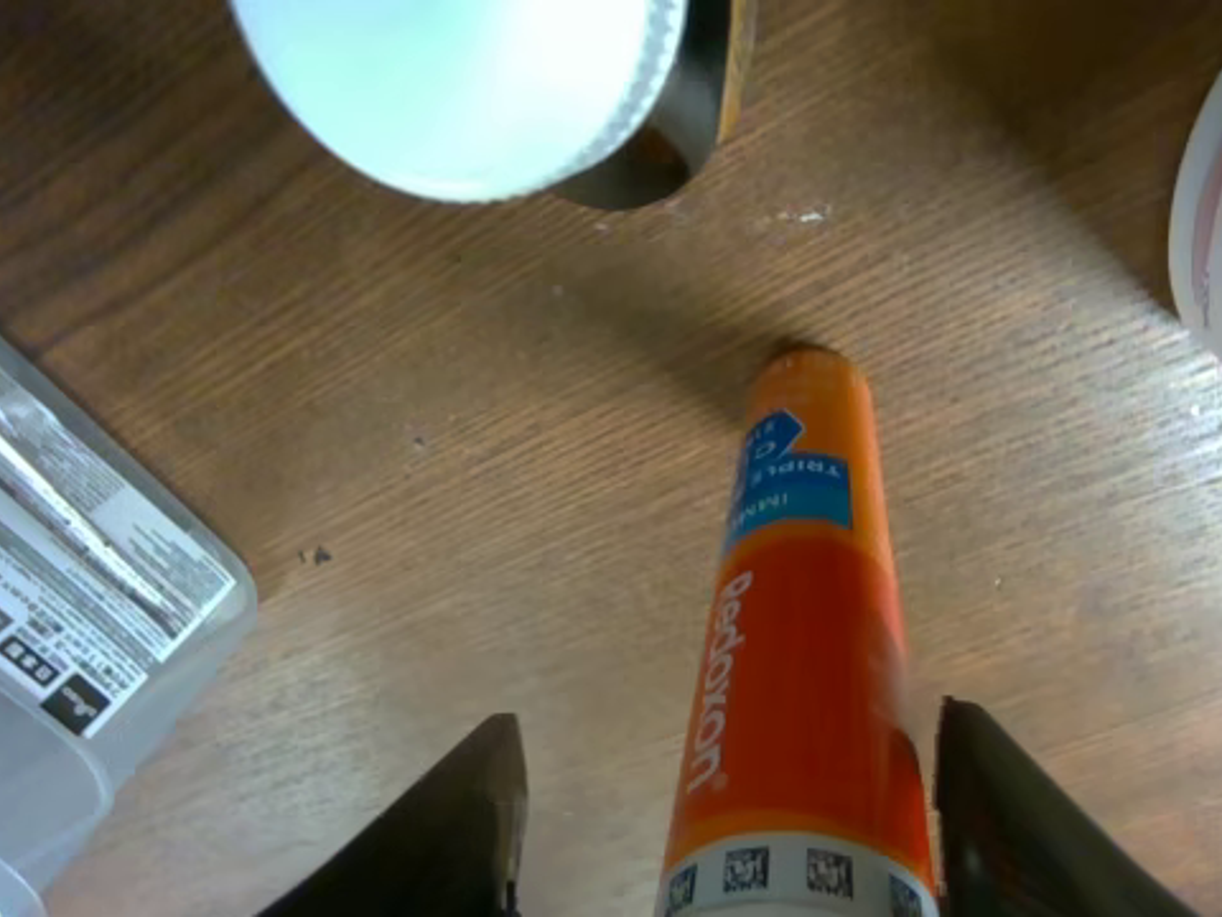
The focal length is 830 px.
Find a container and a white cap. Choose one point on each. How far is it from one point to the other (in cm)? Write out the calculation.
Container: at (75, 599), depth ≈ 17.9 cm
White cap: at (469, 98), depth ≈ 5.5 cm
Offset in the image plane ≈ 13.3 cm
Depth offset = 17.9 - 5.5 = 12.4 cm
Distance = √(offset in the image plane² + depth offset²) = √(13.3² + 12.4²) = 18.2 cm
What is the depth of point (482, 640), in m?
0.229
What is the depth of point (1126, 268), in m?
0.163
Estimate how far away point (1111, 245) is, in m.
0.161
